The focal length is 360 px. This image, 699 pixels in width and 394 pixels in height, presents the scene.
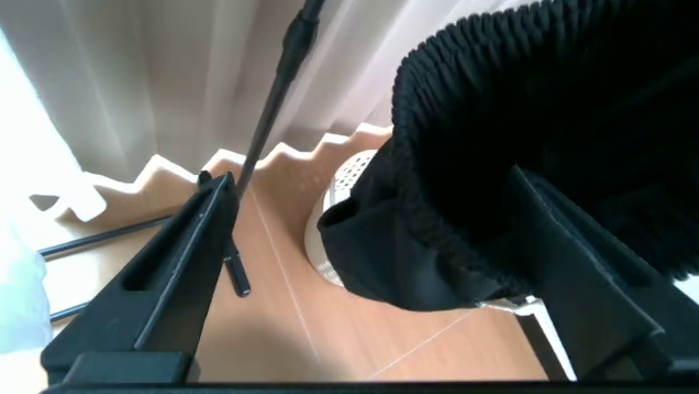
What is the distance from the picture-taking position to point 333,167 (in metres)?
1.36

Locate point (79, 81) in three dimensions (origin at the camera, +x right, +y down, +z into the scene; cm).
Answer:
(-43.8, -18.6, 57.1)

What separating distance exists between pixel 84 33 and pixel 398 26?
618 mm

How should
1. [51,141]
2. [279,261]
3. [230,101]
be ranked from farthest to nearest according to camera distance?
1. [279,261]
2. [230,101]
3. [51,141]

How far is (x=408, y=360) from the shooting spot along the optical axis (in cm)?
118.3

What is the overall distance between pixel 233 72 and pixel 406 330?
0.95 metres

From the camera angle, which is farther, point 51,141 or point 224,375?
point 224,375

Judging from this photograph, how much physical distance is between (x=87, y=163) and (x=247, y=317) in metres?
0.57

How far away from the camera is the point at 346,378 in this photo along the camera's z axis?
1.07 metres

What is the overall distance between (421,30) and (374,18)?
184 millimetres

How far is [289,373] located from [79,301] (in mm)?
567

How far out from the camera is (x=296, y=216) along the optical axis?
4.013 ft

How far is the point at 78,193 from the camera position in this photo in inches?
22.64

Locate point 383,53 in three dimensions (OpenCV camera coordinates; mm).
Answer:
(87, -370, 919)

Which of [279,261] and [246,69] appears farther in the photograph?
[279,261]

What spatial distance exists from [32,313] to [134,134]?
43.1 centimetres

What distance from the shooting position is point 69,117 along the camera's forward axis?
2.088 ft

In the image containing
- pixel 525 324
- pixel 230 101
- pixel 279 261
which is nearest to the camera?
pixel 230 101

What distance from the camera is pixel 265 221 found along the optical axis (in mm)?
1174

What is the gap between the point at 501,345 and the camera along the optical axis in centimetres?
134.6

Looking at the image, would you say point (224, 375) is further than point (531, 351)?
No

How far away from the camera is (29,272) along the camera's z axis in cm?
56.2

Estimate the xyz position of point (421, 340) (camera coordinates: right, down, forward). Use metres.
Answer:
(0.246, 0.487, 1.217)
